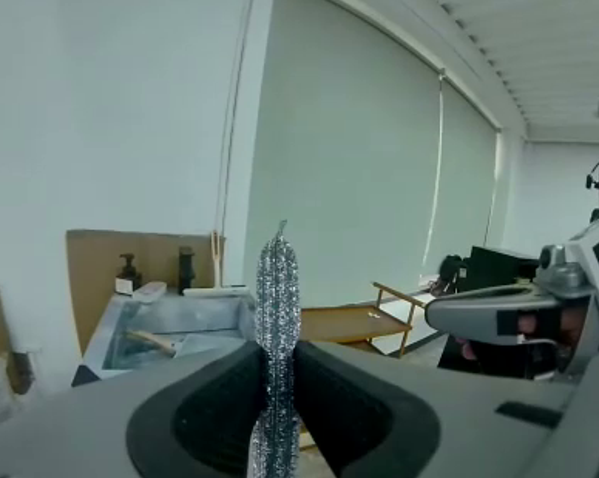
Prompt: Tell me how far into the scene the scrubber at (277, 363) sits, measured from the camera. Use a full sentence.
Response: The camera is separated from the scrubber at (277, 363) by 98 mm.

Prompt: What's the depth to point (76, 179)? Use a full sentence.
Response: The camera sees point (76, 179) at a depth of 585 mm.

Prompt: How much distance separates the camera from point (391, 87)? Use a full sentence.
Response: Relative to the camera, point (391, 87) sits at a depth of 1473 mm.

